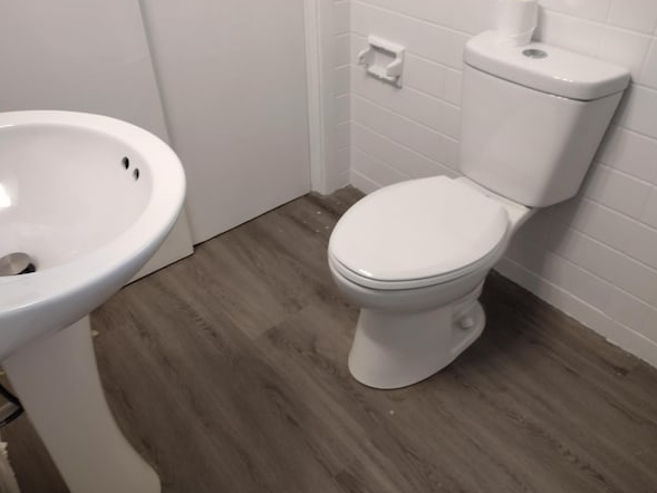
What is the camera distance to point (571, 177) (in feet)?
4.16

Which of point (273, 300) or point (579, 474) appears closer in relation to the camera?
point (579, 474)

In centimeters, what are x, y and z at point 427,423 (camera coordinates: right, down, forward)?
(25, 44, 130)

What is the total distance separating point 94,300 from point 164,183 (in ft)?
0.65

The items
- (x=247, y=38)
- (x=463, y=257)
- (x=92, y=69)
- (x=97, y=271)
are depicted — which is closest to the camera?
(x=97, y=271)

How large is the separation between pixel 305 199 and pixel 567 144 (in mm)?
1115

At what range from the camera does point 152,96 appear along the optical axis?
4.81ft

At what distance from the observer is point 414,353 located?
1.34m

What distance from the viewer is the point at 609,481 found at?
46.7 inches

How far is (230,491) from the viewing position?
1181 millimetres

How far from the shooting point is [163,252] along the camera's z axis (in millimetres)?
1733

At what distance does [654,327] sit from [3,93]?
1.76 m

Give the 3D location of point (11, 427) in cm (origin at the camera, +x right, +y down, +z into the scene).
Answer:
(-81, 46, 131)

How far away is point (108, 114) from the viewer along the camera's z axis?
1.43 m

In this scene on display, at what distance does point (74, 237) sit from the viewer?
785 millimetres

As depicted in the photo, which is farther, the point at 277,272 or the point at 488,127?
the point at 277,272

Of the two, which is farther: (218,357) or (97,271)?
(218,357)

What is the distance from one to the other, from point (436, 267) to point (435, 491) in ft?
1.67

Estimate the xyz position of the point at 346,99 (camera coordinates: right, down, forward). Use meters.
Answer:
(0.07, -0.55, 1.93)

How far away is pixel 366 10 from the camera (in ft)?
5.56

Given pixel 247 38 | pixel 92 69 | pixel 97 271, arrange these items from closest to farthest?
1. pixel 97 271
2. pixel 92 69
3. pixel 247 38

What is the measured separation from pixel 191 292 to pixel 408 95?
0.96 meters

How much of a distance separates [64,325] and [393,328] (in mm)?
875
